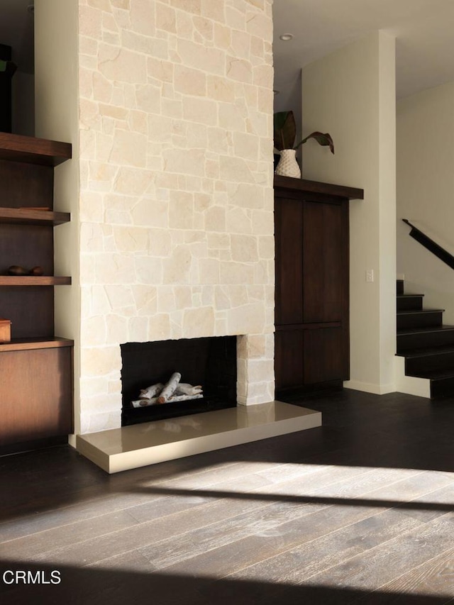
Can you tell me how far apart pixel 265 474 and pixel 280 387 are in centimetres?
191

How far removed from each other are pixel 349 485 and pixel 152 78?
288 centimetres

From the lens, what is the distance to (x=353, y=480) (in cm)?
275

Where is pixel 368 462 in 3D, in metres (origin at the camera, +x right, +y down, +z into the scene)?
(0.83, 0.94, 3.03)

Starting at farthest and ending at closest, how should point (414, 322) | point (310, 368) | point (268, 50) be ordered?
point (414, 322) > point (310, 368) > point (268, 50)

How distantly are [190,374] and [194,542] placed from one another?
220cm

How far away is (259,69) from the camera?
13.5 ft

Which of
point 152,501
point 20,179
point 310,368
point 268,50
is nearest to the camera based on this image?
point 152,501

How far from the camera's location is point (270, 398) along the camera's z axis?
13.9 feet

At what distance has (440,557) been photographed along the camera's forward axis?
77.9 inches

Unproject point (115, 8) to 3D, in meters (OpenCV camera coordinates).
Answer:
(-0.73, -1.93, 3.39)

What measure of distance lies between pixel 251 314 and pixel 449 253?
317 centimetres

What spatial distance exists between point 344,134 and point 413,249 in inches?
79.4

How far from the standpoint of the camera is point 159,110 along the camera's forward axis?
3582 mm

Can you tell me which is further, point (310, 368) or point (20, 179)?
point (310, 368)

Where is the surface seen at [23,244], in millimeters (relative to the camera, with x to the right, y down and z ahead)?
(-1398, -399, 3535)

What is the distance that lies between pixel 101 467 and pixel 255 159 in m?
2.54

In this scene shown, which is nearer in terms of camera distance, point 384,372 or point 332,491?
point 332,491

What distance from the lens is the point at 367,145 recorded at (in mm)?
5020

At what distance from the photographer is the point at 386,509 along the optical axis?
94.7 inches

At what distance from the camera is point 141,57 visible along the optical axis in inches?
138

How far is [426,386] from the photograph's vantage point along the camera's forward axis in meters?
4.76

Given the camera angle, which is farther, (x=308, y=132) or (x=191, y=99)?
(x=308, y=132)
